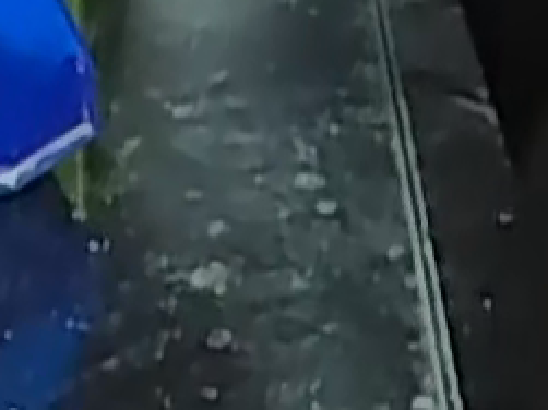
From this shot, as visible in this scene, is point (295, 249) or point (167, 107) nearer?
point (295, 249)

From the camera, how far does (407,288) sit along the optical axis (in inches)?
16.94

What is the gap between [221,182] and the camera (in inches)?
19.54

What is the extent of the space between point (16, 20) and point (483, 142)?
0.534ft

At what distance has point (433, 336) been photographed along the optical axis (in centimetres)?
41.0

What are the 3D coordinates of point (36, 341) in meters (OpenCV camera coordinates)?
(-0.062, 0.036, 0.406)

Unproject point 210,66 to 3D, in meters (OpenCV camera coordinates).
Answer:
(-0.024, -0.052, 0.589)

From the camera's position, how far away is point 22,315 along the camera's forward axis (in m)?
0.419

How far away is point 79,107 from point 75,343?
109mm

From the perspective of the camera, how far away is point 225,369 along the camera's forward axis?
0.396 metres

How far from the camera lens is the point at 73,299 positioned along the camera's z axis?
1.399 ft

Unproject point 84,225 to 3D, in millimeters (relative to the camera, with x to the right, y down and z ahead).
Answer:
(-55, 6, 459)

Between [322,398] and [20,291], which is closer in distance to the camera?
[322,398]

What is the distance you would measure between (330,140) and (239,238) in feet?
0.248

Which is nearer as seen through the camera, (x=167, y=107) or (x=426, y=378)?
(x=426, y=378)

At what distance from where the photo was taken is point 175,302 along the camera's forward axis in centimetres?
42.9

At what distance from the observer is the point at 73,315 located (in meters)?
0.419

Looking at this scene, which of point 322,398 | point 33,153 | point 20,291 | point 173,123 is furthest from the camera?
point 173,123

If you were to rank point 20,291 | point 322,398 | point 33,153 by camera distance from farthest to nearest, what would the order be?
point 33,153, point 20,291, point 322,398

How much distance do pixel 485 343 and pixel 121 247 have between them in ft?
0.363

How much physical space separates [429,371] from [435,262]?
70 millimetres

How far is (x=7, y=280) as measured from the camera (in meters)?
0.435

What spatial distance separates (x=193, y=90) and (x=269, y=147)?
0.169 ft
